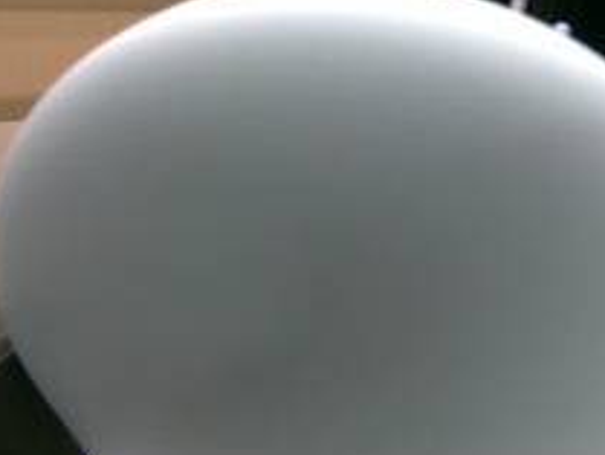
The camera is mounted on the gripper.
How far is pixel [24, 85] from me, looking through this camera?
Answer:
143.5 centimeters
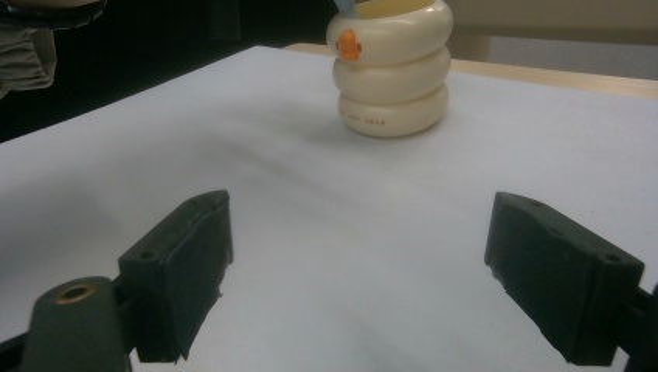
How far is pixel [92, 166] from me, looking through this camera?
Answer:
34.9 centimeters
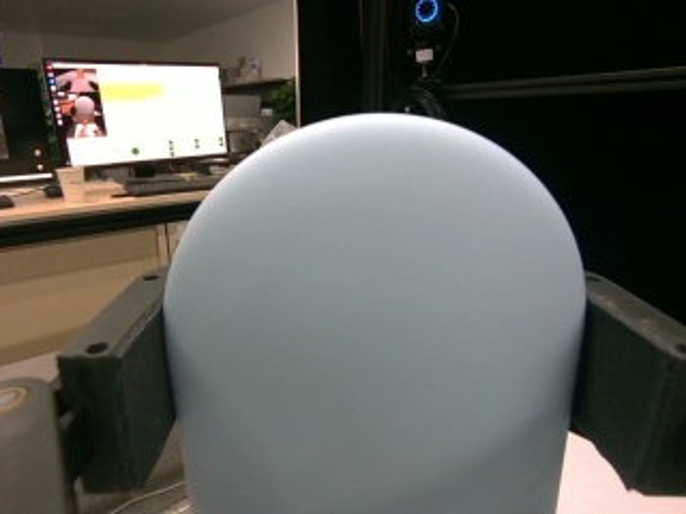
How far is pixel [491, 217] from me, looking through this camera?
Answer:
7.7 centimeters
